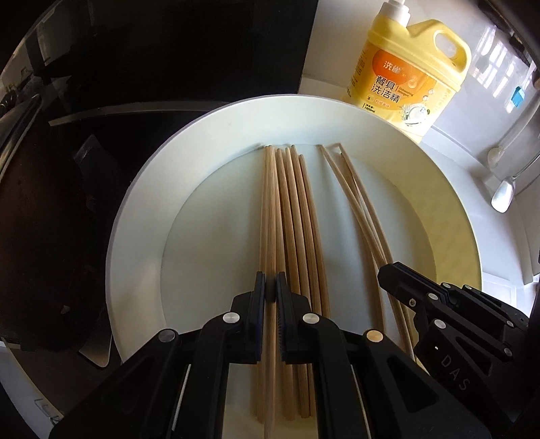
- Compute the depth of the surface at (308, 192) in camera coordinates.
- 6.9 in
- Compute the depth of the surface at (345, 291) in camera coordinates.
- 5.9 in
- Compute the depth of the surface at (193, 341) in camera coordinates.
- 2.7 in
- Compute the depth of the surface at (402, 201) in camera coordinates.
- 7.6 in
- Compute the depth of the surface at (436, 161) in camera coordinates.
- 10.8 in
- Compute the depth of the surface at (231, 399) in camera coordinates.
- 4.2 in
